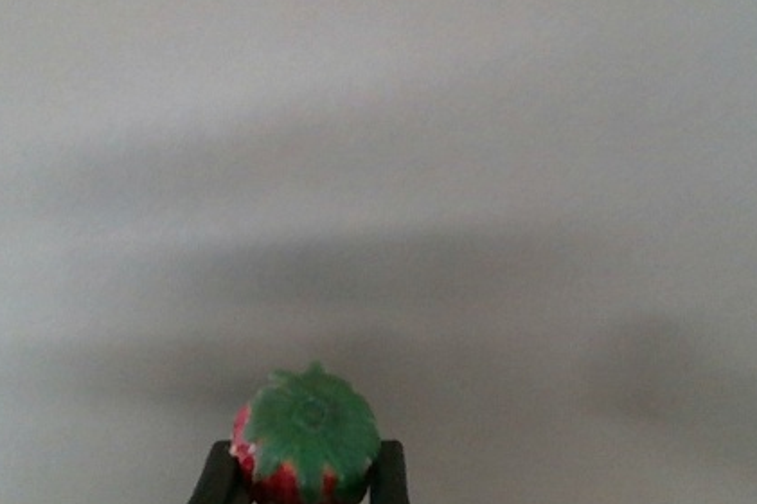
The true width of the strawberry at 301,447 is 3.1 cm.
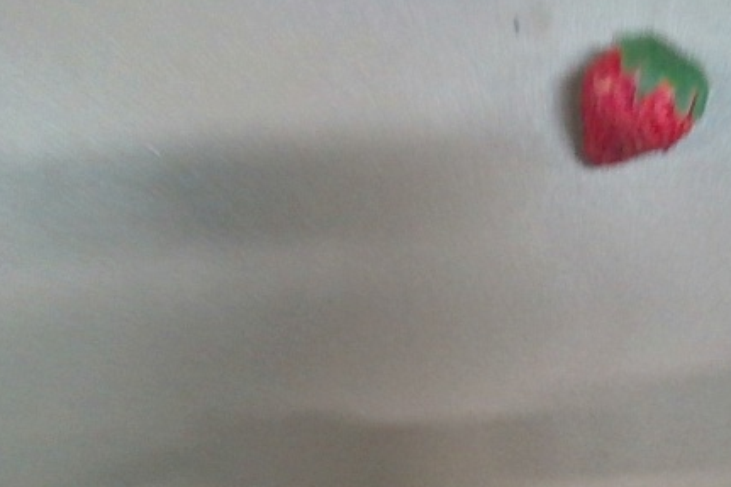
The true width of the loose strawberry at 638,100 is 3.4 cm.
